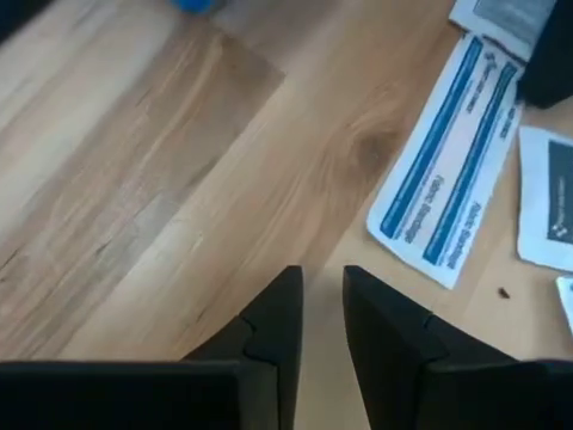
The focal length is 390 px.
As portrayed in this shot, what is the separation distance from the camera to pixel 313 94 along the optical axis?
4.69 inches

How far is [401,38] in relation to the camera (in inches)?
4.99

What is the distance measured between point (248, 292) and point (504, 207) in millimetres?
81

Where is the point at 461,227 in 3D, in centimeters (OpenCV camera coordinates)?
(5.2, 0.4, 11.4)

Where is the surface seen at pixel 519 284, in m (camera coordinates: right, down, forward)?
(0.068, 0.020, 0.111)

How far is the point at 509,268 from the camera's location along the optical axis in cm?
11.2

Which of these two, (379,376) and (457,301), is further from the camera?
(457,301)

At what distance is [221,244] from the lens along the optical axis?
0.349 feet

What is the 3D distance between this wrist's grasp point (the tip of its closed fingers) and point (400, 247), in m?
0.02

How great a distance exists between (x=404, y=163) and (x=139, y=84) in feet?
0.27

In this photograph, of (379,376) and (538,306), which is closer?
(379,376)

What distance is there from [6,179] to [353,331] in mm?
99

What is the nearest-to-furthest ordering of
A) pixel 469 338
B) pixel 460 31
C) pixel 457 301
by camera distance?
pixel 469 338
pixel 457 301
pixel 460 31

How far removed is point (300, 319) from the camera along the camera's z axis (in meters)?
0.09

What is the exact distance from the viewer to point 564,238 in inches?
4.46

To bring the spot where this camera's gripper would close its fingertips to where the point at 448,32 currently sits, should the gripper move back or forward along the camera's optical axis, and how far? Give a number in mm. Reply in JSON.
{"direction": "forward", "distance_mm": 20}

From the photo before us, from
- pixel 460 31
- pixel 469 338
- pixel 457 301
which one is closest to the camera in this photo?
pixel 469 338

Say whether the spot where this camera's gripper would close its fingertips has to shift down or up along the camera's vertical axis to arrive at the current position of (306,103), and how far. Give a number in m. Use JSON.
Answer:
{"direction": "up", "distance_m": 0.054}

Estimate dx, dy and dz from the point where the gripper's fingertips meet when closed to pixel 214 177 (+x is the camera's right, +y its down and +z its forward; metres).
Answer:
(-0.031, -0.031, 0.001)

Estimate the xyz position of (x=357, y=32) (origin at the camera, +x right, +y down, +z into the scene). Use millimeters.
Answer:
(23, -59, 126)

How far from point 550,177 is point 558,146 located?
12mm

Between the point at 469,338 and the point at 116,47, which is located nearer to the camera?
the point at 469,338

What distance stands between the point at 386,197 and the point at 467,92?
4.7 cm

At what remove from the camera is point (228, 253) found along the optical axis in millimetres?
106

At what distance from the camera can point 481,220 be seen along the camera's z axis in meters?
0.12

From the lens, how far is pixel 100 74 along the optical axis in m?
0.11

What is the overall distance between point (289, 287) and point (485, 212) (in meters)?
0.07
